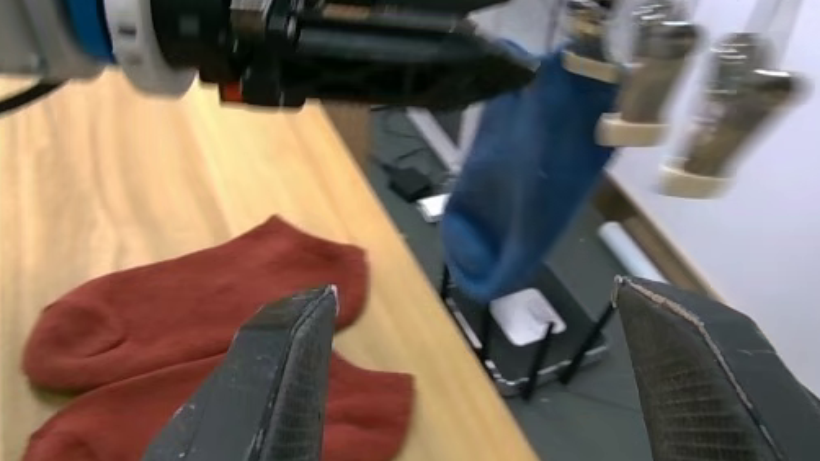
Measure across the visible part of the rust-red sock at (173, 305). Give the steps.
True span ≈ 19.2 cm
Opposite edges: (29, 341), (365, 258)
Apparent span = √((365 − 29)² + (341 − 258)²) = 346 px
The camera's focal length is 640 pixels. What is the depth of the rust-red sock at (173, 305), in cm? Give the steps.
Depth = focal length × true span ÷ apparent span = 640 × 19.2 ÷ 346 = 35.5 cm
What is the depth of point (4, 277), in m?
0.382
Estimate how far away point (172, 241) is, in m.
0.413
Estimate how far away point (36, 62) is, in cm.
19.7
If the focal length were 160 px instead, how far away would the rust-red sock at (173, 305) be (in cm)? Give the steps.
Depth = focal length × true span ÷ apparent span = 160 × 19.2 ÷ 346 = 8.9 cm
